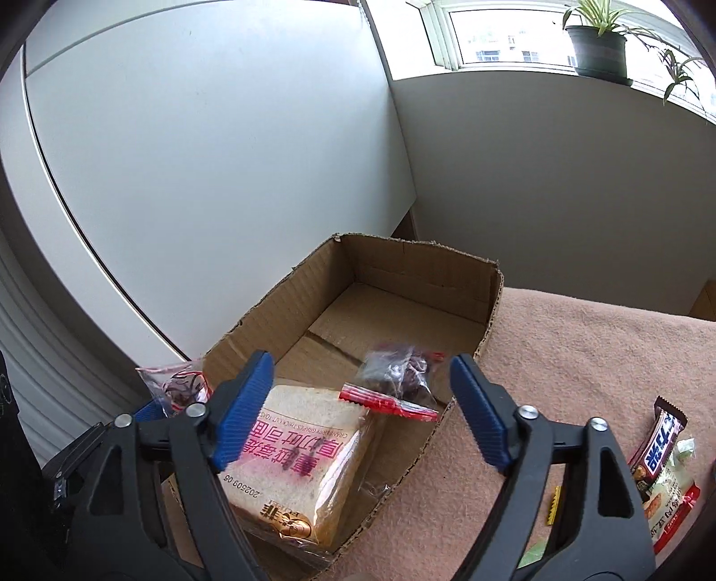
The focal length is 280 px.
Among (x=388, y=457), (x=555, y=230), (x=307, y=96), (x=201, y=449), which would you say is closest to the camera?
(x=201, y=449)

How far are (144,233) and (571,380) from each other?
0.371 metres

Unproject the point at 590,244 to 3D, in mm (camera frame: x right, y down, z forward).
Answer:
(561, -92, 488)

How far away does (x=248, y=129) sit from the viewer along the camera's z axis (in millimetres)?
262

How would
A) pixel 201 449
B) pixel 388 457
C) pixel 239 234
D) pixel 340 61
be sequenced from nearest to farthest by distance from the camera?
1. pixel 201 449
2. pixel 388 457
3. pixel 239 234
4. pixel 340 61

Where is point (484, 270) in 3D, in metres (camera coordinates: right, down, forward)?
(0.089, -0.008, 0.184)

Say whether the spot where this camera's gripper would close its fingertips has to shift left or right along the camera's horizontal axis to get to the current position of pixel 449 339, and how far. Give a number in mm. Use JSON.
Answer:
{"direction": "right", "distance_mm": 71}

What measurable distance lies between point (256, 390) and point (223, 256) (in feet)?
0.715

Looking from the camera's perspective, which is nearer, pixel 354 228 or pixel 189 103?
pixel 189 103

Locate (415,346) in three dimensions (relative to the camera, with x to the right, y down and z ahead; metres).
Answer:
(0.045, 0.052, 0.215)

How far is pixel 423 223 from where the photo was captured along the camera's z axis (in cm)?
72.3

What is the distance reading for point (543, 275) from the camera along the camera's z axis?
62.2 cm

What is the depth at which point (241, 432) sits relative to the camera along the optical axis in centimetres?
7.6

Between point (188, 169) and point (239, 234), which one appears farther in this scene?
point (239, 234)

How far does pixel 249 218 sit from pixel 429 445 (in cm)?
28.4

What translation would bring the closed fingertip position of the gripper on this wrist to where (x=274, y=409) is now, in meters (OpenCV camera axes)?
(-0.056, 0.046, 0.029)

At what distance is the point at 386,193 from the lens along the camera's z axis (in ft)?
1.803

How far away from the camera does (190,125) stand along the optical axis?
0.202 metres

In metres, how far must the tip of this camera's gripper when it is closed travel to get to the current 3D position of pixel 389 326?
0.111

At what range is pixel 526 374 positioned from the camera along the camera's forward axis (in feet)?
0.552

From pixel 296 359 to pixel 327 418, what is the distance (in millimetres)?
99

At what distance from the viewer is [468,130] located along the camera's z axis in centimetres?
49.2

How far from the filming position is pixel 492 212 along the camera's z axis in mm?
596

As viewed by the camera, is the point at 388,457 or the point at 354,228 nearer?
the point at 388,457

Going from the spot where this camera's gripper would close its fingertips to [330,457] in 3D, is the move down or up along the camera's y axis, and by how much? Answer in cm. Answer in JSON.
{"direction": "down", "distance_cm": 5.5}

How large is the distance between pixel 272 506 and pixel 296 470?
26 mm

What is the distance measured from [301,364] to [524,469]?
0.686 ft
